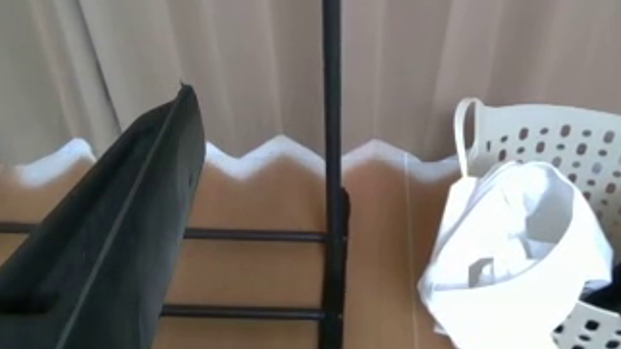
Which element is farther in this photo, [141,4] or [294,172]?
[294,172]

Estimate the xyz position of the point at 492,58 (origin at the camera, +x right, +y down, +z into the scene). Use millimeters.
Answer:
(354, -224, 1177)

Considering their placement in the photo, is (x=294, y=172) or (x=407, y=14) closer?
(x=407, y=14)

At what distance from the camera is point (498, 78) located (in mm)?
1202

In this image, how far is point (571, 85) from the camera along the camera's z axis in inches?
46.83

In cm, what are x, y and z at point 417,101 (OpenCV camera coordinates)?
(21.8, -14.8, 125.1)

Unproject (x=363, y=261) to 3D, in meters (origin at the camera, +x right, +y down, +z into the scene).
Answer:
(0.103, 0.163, 1.191)

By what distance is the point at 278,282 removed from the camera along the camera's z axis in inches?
45.80

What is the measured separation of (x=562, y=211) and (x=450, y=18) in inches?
17.69

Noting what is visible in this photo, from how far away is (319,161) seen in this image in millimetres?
1358

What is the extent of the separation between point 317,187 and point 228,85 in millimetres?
285

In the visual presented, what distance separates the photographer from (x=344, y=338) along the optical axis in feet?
3.54

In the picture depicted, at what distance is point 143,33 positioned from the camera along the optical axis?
45.55 inches

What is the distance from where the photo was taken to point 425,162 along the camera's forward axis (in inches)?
53.49

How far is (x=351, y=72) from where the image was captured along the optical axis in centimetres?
119.7

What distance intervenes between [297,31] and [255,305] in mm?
497

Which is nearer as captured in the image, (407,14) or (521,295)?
(521,295)

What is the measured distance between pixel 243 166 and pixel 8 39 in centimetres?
49.7

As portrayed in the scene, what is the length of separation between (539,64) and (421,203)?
1.202 feet

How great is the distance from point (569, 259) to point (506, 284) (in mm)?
85

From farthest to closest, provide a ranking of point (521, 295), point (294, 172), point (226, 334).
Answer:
point (294, 172) > point (226, 334) > point (521, 295)

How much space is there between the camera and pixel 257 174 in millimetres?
1363

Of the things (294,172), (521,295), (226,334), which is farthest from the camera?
(294,172)
